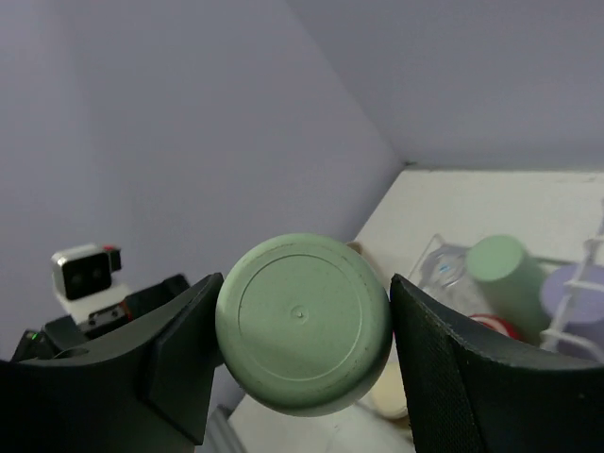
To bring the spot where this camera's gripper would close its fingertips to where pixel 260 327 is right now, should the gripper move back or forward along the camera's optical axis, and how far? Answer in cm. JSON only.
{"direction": "back", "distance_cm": 3.4}

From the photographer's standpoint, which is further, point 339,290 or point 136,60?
point 136,60

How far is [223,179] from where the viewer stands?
0.750 metres

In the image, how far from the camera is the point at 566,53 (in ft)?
1.571

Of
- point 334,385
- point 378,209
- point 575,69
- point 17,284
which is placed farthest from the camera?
point 378,209

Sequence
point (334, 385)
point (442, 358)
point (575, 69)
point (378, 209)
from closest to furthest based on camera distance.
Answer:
point (442, 358), point (334, 385), point (575, 69), point (378, 209)

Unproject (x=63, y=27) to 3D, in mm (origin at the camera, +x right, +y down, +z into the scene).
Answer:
(-393, -327, 586)

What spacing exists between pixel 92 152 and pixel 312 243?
0.637 meters

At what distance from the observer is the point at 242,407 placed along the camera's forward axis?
77.0cm

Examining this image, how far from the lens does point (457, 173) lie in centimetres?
80.1

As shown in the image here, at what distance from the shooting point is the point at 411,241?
0.761 meters

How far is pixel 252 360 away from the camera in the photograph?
112 millimetres

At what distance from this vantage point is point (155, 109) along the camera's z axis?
669 millimetres

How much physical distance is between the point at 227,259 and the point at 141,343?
71.0 cm

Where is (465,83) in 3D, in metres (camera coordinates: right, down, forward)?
(0.260, -0.248, 0.613)

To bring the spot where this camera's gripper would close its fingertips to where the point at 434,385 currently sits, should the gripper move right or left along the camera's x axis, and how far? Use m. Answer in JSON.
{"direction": "right", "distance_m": 0.033}

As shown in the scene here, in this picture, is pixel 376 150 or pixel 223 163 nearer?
pixel 223 163

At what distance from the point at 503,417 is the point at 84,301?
0.368m

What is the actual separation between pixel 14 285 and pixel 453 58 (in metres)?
0.793

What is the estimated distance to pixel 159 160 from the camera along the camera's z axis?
682mm

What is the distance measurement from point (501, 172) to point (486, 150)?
2.14 inches

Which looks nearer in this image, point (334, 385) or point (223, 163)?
point (334, 385)

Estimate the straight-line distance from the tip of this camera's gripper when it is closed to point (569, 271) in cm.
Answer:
30.8

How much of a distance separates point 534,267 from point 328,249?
364 mm

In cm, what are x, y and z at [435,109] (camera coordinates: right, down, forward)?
(23.9, -23.5, 70.2)

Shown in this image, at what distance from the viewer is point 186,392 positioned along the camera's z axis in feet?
0.328

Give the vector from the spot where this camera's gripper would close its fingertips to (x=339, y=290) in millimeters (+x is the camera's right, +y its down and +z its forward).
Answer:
(11, 1, -29)
